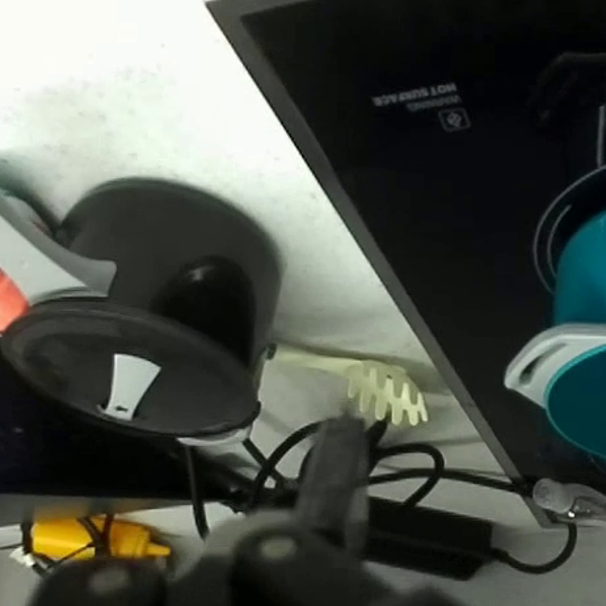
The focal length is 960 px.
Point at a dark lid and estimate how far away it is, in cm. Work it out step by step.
Position in the image: (131, 367)
Edge pixels: (5, 332), (258, 406)
Span in the image = sqrt((258 - 5)**2 + (406 - 332)**2) = 264 px
Real span ~ 11.2 cm
Depth = focal length * real span / span in the image = 960 * 11.2 / 264 = 40.7 cm
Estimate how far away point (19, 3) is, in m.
0.37
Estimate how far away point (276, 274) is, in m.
0.48
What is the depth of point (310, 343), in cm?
55.1
